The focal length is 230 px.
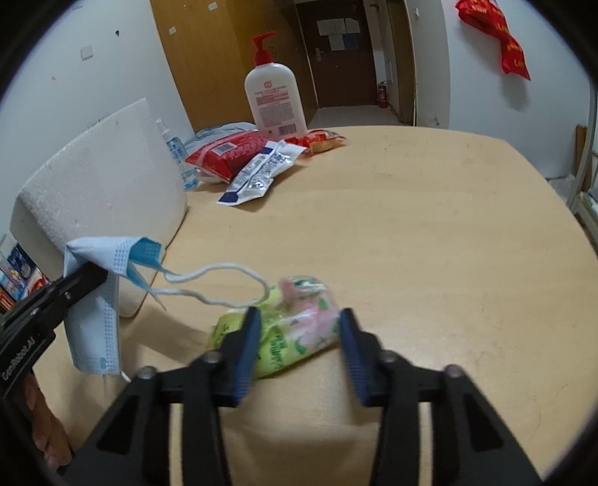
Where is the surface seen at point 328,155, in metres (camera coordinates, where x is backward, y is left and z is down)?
(-0.299, -0.040, -0.139)

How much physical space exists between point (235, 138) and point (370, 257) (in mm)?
258

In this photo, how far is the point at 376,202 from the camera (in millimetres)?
210

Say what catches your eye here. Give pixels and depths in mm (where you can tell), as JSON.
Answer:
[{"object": "small clear bottle", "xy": [179, 157]}, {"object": "wooden table", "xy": [429, 243], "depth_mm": 164}]

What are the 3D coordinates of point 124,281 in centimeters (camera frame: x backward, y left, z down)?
(-16.2, 15.9, 2.4)

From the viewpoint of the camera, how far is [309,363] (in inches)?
4.92

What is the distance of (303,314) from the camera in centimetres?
11.9

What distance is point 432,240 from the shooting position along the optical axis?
16.5 centimetres

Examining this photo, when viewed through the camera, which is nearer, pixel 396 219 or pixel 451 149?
pixel 396 219

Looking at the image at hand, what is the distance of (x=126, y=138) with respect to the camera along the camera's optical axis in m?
0.15

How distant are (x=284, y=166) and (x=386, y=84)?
378.8 centimetres

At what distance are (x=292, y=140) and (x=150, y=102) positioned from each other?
1481 millimetres

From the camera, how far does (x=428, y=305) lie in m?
0.13

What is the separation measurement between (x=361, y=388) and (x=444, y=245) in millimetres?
141

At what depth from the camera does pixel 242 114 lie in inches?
54.66

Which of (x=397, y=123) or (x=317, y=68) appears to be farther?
(x=317, y=68)

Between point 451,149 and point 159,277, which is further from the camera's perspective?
point 451,149

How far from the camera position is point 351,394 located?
0.352 feet
